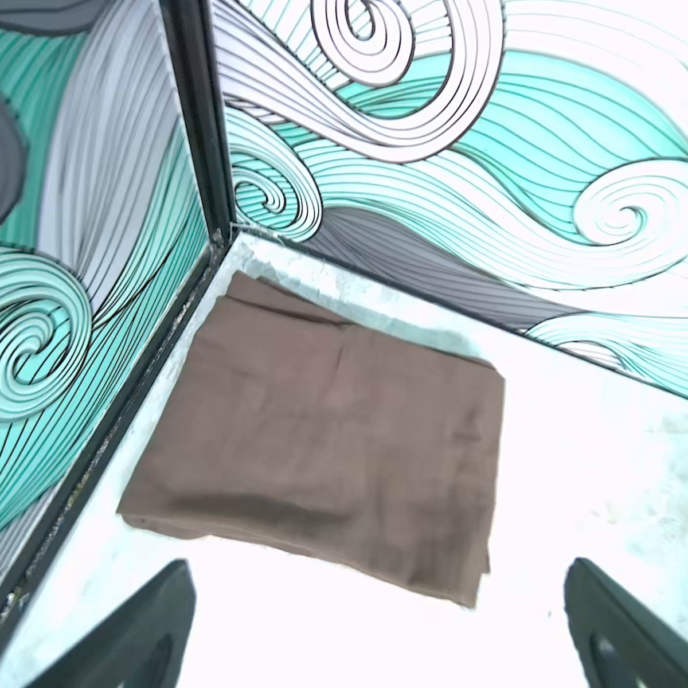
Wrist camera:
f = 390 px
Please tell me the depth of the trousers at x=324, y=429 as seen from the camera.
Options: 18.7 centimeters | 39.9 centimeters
39.9 centimeters
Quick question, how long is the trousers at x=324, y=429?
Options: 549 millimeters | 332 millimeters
332 millimeters
